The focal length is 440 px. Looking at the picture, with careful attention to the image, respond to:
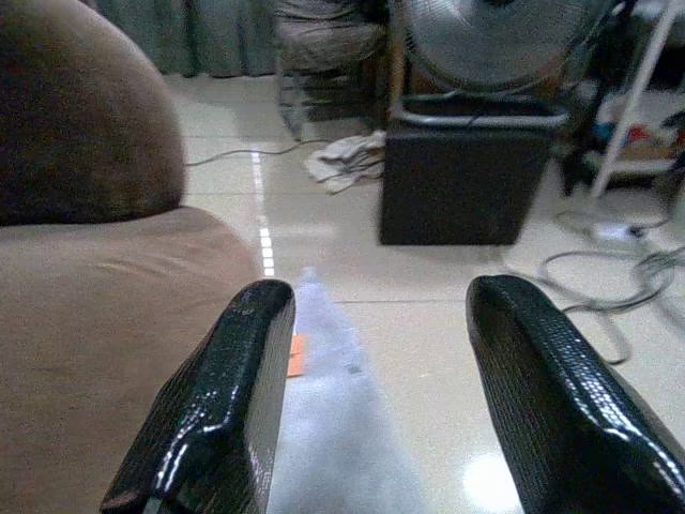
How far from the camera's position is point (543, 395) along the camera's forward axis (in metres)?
0.07

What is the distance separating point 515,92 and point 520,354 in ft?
3.74

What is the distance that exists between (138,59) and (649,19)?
4.275 feet

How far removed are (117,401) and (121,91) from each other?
37.4 cm

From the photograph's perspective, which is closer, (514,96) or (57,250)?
(57,250)

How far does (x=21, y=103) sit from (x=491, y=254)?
99.0cm

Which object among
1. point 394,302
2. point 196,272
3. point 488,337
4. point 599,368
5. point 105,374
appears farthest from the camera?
point 394,302

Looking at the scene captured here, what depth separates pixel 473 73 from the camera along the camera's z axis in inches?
39.38

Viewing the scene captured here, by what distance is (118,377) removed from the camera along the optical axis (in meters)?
0.35

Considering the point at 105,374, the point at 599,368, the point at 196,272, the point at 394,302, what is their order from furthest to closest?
1. the point at 394,302
2. the point at 196,272
3. the point at 105,374
4. the point at 599,368

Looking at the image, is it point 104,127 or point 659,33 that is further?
point 659,33

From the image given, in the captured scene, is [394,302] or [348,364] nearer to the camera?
[348,364]

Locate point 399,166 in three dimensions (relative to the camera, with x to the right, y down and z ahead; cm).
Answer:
(12.8, -21.0, 101.4)

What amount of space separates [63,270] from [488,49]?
928 mm

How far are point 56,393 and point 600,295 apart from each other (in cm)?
105.2

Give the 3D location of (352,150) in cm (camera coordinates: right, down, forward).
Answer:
(2.6, -35.0, 143.4)

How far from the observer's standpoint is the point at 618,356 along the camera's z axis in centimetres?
86.0

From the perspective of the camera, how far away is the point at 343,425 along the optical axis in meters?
0.34

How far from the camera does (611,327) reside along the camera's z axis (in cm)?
92.2

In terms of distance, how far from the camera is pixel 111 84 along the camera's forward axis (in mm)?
517

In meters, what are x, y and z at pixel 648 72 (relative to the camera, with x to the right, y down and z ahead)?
(0.812, -0.494, 1.161)

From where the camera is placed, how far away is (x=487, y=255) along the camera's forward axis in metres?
1.12

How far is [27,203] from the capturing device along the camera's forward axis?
54.9 cm
